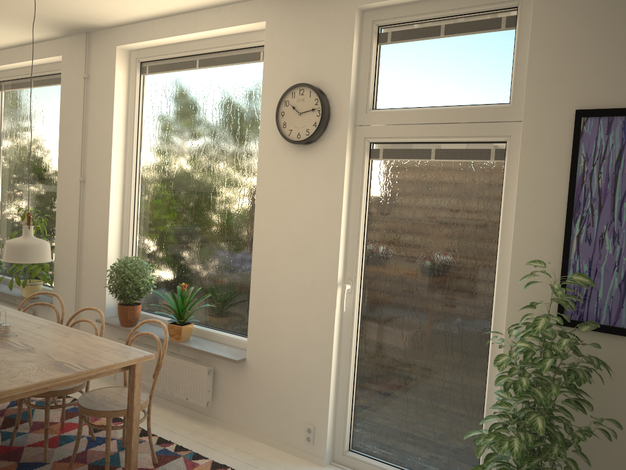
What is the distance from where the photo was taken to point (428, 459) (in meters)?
3.05

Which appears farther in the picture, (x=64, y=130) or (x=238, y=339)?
(x=64, y=130)

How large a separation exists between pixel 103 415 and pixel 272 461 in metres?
1.07

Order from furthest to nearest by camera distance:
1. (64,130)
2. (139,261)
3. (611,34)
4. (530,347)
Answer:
(64,130) > (139,261) > (611,34) > (530,347)

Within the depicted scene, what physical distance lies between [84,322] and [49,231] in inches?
45.2

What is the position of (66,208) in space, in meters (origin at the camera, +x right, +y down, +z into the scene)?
(-2.18, -0.20, 4.80)

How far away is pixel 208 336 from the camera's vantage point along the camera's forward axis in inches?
159

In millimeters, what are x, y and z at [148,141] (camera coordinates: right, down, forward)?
(-1344, -736, 4438)

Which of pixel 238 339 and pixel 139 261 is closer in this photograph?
pixel 238 339

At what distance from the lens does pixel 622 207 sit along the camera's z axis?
7.83ft

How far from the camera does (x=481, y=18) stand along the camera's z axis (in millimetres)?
2855

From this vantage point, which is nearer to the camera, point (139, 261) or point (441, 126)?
point (441, 126)

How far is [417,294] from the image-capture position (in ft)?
10.1

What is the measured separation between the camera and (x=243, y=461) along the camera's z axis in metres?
3.31

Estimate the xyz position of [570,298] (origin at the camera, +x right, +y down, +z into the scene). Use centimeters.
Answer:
(119, 31, 251)

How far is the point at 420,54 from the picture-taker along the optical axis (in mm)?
3047

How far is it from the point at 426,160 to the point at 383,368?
1.24 m

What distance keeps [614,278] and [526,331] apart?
0.52 m

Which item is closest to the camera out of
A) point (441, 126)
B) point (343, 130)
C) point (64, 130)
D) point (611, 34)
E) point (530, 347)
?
point (530, 347)

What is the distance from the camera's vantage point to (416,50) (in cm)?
306

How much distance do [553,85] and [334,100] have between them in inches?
47.8

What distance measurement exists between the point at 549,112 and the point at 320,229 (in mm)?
1412

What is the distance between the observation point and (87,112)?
461 centimetres
